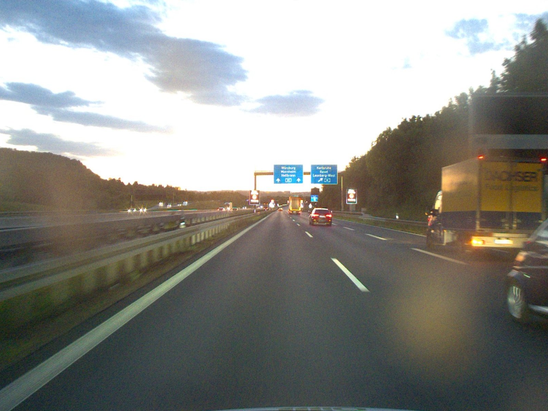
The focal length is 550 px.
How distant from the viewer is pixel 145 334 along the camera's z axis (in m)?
6.47

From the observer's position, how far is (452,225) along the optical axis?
60.6 feet

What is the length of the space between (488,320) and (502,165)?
909 centimetres

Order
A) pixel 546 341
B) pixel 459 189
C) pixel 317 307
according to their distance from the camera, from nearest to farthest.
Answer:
pixel 546 341 < pixel 317 307 < pixel 459 189

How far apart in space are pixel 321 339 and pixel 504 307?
3657mm

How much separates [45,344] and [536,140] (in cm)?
2980

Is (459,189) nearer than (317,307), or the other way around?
(317,307)

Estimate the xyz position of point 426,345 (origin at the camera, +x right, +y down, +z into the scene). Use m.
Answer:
(1.70, 1.48, 6.11)

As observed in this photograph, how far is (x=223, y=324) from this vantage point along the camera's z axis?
705 cm

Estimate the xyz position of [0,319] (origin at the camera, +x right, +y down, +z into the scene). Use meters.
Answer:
(-3.83, 1.52, 7.90)

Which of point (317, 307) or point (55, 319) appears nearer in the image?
point (55, 319)

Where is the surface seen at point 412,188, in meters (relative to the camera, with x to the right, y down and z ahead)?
(15.66, -1.85, 61.98)

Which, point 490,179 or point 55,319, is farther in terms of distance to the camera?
point 490,179

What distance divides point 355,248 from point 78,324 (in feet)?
47.1

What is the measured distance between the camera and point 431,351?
5880 mm

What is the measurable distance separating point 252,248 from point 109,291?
1006cm

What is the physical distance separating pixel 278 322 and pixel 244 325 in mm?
460

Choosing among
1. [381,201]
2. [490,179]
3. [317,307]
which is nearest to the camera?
[317,307]

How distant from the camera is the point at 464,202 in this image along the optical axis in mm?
17395

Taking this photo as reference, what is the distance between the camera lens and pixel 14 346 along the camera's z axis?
600 cm

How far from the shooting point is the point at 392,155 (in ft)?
237

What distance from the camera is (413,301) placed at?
8940 mm

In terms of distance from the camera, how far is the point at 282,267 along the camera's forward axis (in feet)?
45.1
